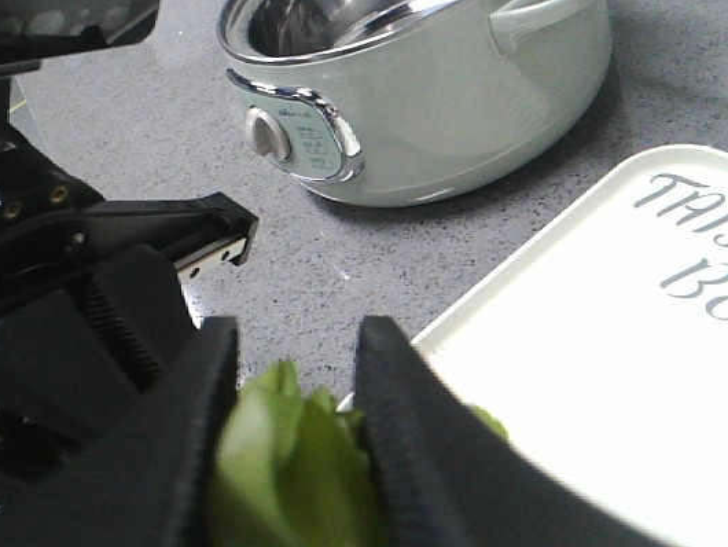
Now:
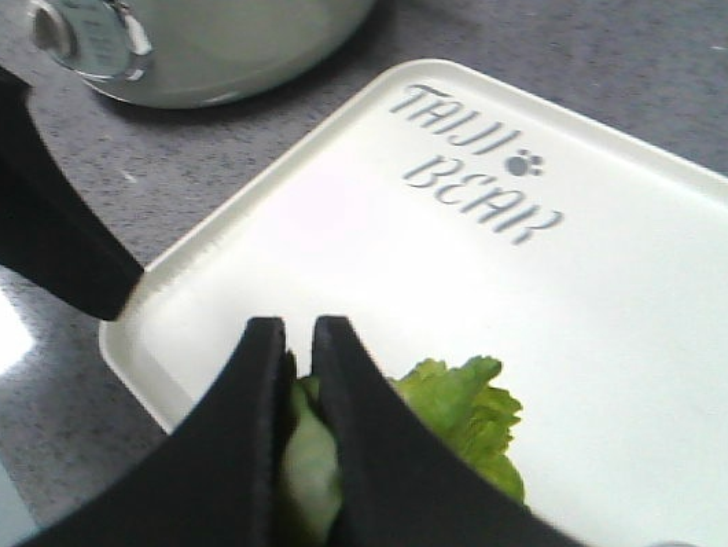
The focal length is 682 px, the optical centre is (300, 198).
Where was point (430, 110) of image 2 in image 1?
[685, 204]
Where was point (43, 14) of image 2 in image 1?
[261, 122]
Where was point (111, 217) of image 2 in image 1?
[329, 320]
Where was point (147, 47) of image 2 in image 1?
[358, 148]
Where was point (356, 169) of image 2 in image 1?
[593, 273]
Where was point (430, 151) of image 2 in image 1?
[690, 254]
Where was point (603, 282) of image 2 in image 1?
out of view
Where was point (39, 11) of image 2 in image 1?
[257, 120]
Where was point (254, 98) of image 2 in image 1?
[469, 193]
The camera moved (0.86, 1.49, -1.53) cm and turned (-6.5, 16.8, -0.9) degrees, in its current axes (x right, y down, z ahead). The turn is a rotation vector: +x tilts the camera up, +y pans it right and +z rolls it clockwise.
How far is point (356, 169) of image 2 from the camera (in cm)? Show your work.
In image 1: (593, 273)
Lens distortion: small
With the camera's turn undone = (593, 273) rotated by (6.5, -16.8, 0.9) degrees = (375, 195)
Disparity in y = 195 − 169 = 26 px
Pixels from centre = 195 − 198 = -3 px
Depth = (focal length × move down − pixels from centre × move ahead) ÷ disparity = (682 × 1.49 − (-3) × (-1.53)) ÷ 26 = (1016.18 − 4.59) ÷ 26 = 1011.59 ÷ 26 = 38.9 cm
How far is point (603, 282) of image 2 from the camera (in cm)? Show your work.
In image 1: out of view, so can't triangulate
Depth by eye ≈ 32.5 cm
